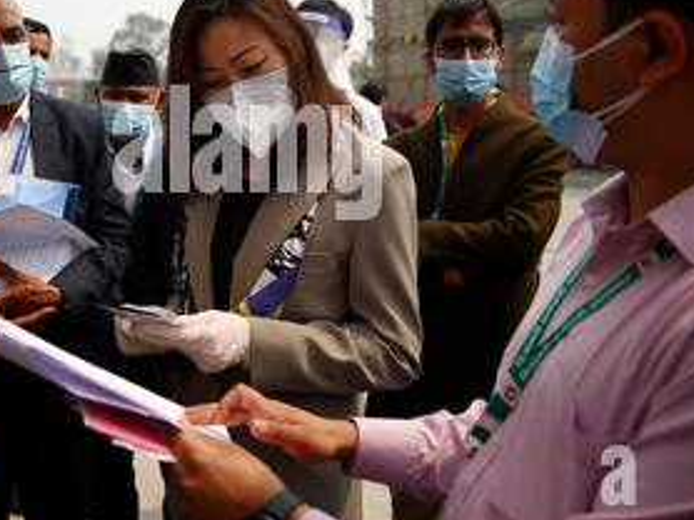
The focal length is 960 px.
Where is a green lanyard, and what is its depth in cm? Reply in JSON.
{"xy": [547, 343], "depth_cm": 96.6}
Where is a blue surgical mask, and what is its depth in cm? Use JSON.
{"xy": [560, 96], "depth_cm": 99.9}
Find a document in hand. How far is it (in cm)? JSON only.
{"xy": [96, 391], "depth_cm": 99.6}
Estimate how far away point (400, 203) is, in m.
1.322
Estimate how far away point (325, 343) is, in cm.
126.8
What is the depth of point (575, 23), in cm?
94.5
